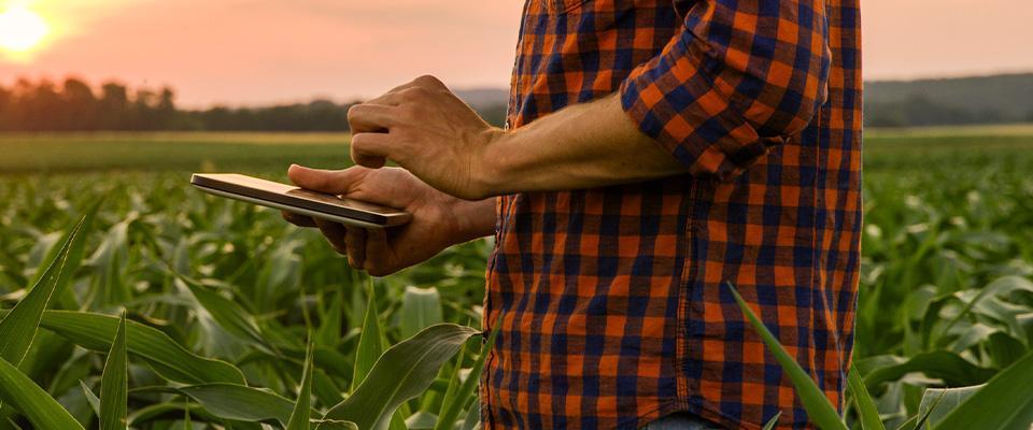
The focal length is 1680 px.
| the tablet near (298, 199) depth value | 1.6m. |
